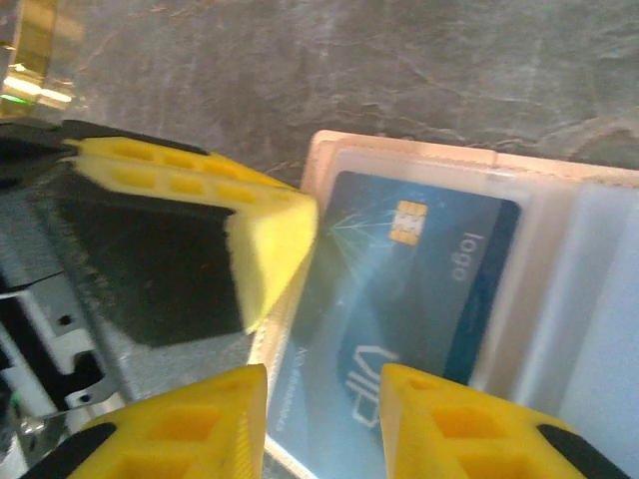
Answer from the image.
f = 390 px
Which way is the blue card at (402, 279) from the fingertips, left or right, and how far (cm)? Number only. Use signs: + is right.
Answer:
2.0
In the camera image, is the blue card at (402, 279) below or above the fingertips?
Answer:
above
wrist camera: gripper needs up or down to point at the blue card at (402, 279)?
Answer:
up
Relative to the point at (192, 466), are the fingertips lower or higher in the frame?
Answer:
higher
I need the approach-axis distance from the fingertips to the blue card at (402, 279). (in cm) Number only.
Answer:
1.7
